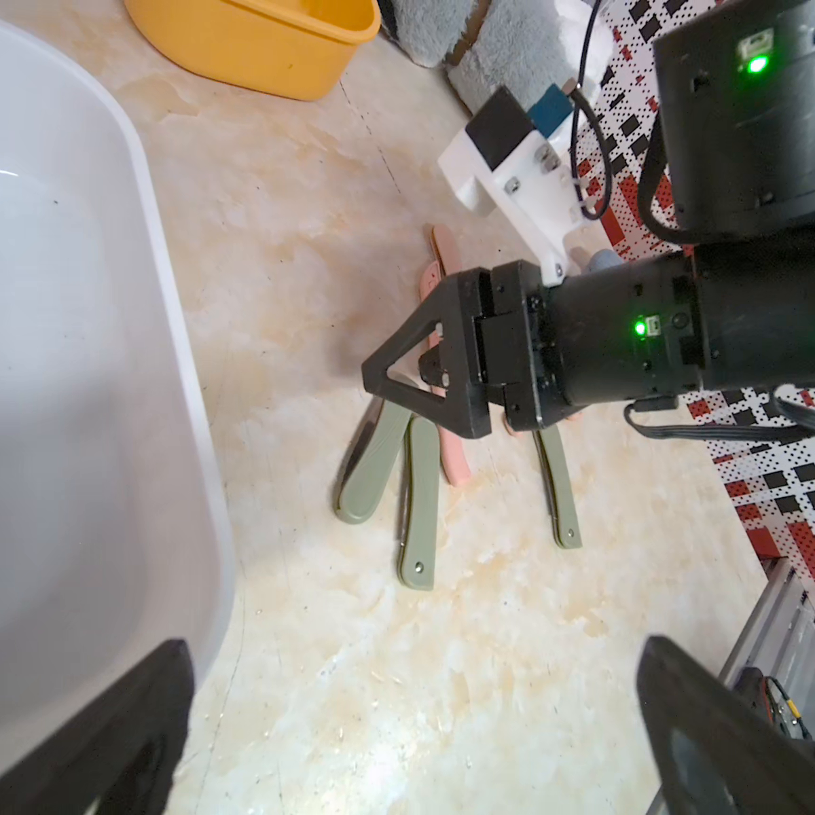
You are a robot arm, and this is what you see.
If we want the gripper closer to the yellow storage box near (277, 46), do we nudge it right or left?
left
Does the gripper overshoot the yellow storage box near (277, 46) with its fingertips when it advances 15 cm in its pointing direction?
no
